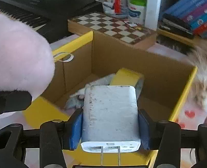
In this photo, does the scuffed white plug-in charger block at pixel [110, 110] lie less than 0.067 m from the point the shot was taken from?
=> no
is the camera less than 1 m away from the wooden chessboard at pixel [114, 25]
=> yes
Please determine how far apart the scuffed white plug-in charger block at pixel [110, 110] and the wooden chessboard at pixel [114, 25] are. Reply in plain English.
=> About 0.527 m.
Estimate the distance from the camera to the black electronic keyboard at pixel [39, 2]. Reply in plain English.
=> 0.837 m from the camera.
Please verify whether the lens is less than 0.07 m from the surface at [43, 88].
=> no
